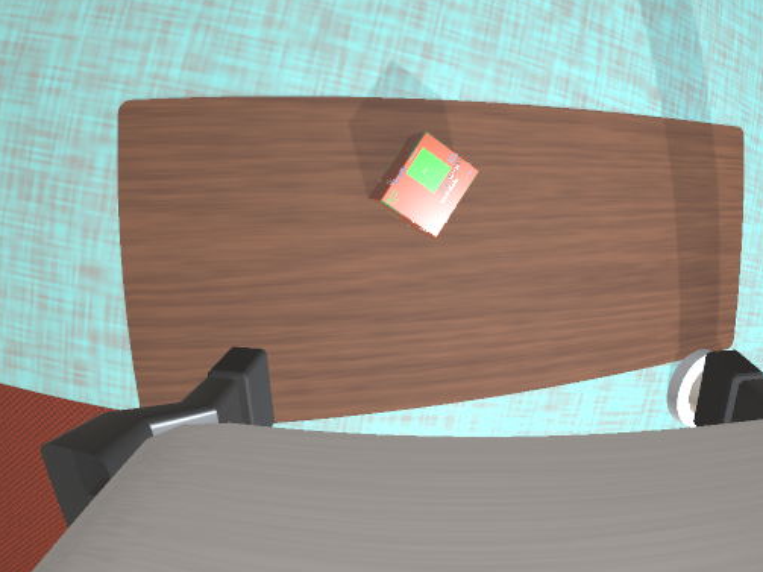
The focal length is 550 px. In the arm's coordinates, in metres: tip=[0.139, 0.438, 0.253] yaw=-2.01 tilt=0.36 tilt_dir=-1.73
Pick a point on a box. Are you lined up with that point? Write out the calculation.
Box: at (423, 184)
Spot straight below the gripper: (324, 242)
Offset right in the image ≈ 0.067 m
Offset up in the image ≈ 0.046 m
Image right, in the arm's axes = (cos(yaw), sin(yaw)) = (cos(-2.01), sin(-2.01)) = (-0.425, -0.905)
Image up, in the arm's axes = (-sin(yaw), cos(yaw)) = (0.905, -0.425)
Move = offset right × image right + offset up × image up = 0.067 × (-0.425, -0.905) + 0.046 × (0.905, -0.425) = (0.013, -0.080) m
New position = tip + move = (0.139, 0.438) + (0.013, -0.080) = (0.152, 0.358) m
Distance to move = √(0.013² + (-0.080)²) = 0.081 m
Lined up (within 0.02 m)? 0.081 ≥ 0.02, so no
